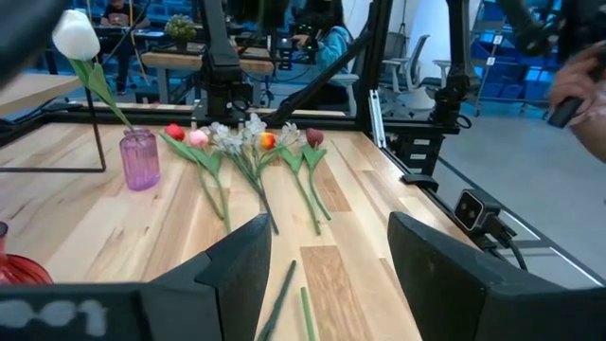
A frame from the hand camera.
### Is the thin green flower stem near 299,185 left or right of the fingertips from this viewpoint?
left

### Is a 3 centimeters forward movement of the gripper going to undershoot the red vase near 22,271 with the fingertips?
yes

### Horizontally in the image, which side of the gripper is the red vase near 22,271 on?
left

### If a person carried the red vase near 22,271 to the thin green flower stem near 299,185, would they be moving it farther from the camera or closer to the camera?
farther

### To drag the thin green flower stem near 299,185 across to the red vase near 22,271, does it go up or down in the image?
down

